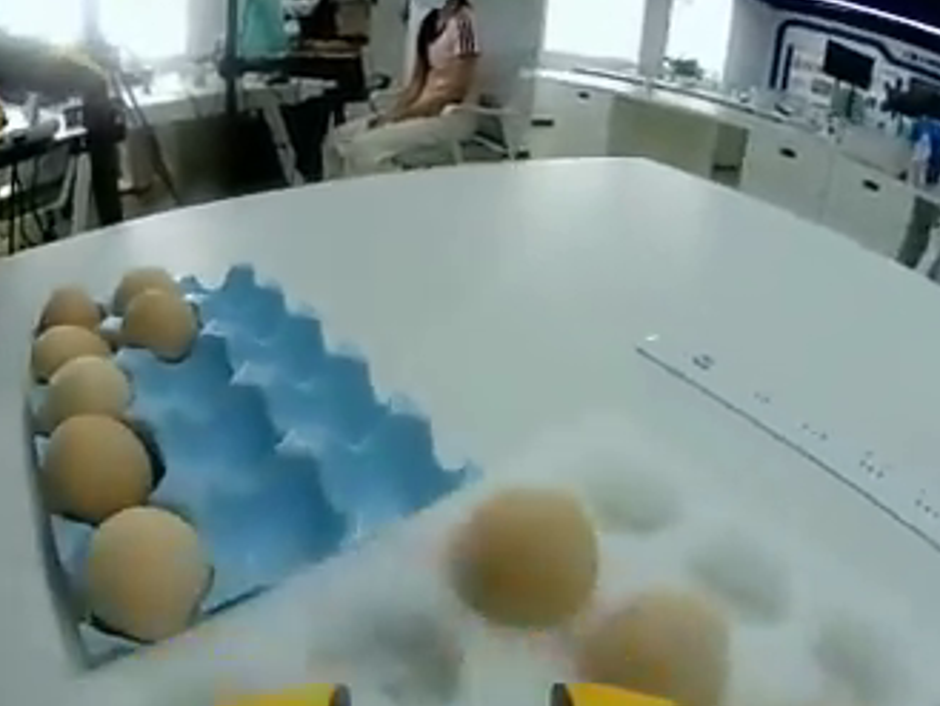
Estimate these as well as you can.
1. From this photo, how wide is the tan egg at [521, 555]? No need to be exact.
Around 4 cm across.
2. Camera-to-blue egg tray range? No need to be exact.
I'd estimate 21 cm.
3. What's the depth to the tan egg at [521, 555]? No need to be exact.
Approximately 16 cm.
